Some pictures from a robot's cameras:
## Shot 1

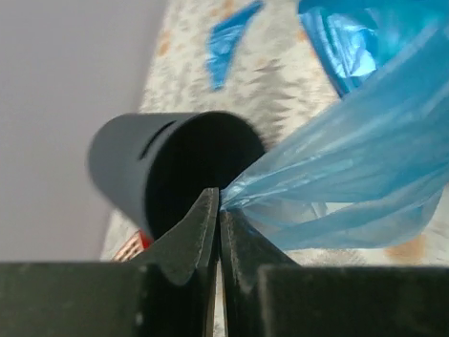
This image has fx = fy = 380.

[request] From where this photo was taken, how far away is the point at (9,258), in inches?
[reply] 26.2
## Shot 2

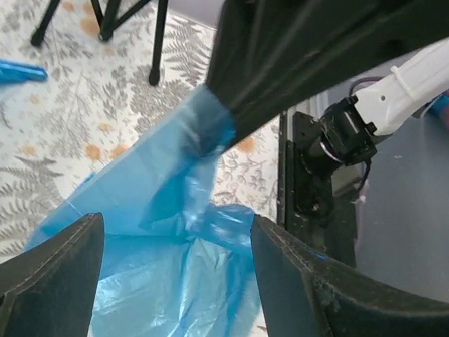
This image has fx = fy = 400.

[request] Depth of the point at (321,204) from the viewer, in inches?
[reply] 25.1
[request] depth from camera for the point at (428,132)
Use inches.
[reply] 35.1
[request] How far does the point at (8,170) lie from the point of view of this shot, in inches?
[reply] 17.6
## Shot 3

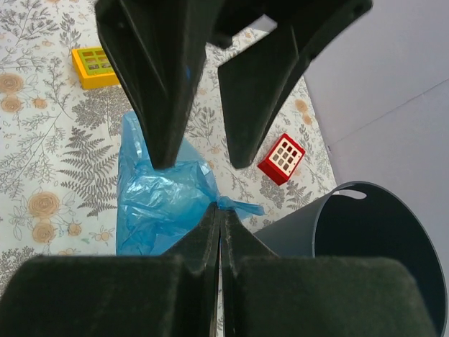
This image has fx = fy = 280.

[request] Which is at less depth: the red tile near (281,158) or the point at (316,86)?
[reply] red tile near (281,158)
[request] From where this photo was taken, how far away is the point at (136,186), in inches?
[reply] 6.6
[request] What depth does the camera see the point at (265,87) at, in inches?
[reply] 6.7
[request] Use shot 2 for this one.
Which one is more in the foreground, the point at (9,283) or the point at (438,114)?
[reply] point at (9,283)
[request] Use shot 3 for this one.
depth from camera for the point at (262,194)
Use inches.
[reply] 22.5
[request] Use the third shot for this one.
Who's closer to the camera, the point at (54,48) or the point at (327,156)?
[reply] point at (54,48)
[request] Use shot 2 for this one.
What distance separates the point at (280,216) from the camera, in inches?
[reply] 23.6
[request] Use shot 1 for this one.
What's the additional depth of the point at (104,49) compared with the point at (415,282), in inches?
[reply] 30.7
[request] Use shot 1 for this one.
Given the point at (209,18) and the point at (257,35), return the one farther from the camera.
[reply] point at (209,18)
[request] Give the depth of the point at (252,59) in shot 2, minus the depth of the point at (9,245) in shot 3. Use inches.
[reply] -8.8
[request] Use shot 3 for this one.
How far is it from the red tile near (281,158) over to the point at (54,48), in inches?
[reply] 18.8
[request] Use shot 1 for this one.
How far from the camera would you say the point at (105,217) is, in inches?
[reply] 31.3
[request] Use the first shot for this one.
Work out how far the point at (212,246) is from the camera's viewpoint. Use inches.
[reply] 3.5
